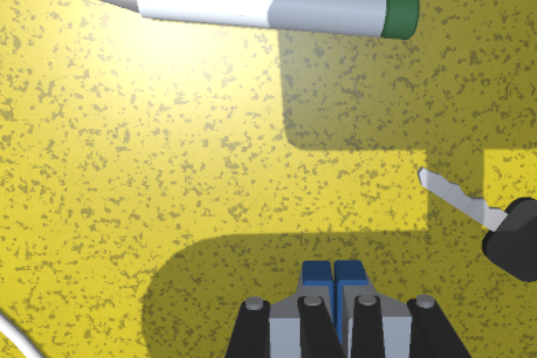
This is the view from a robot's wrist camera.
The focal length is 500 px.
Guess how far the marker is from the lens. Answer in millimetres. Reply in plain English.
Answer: The marker appears at a camera distance of 123mm.
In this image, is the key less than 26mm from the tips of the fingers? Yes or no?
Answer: no
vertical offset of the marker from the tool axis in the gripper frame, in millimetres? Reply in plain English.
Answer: Aligning the fingers with the marker, as seen in the wrist camera, takes a vertical move of 86mm up.
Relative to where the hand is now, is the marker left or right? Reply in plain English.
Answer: With respect to the fingers, the marker is located on the left.
